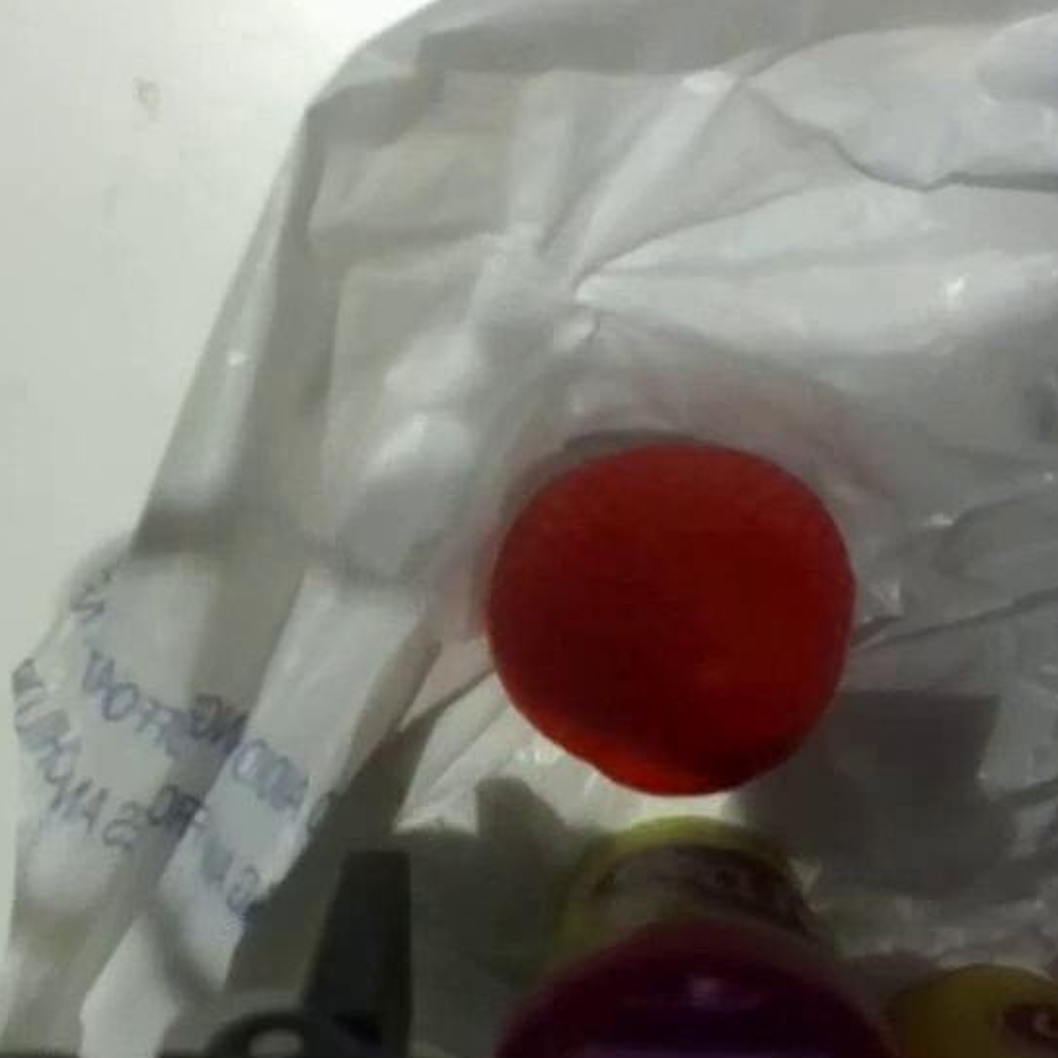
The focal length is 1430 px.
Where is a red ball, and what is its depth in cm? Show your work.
Position in the image: (673, 564)
Edges: (492, 571), (843, 659)
Span in the image = √((843 − 492)² + (659 − 571)²) = 362 px
Real span ≈ 4.4 cm
Depth = focal length × real span ÷ span in the image = 1430 × 4.4 ÷ 362 = 17.4 cm
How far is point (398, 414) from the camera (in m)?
0.17
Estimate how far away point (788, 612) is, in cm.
16.3
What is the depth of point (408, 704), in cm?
18.2
